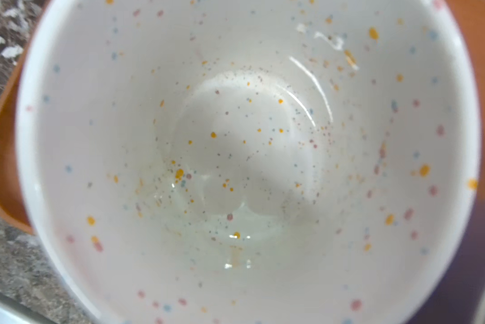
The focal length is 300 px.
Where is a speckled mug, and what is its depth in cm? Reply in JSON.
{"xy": [248, 123], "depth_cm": 13.1}
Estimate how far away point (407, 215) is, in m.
0.068
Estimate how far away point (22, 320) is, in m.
0.163
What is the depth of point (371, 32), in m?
0.074
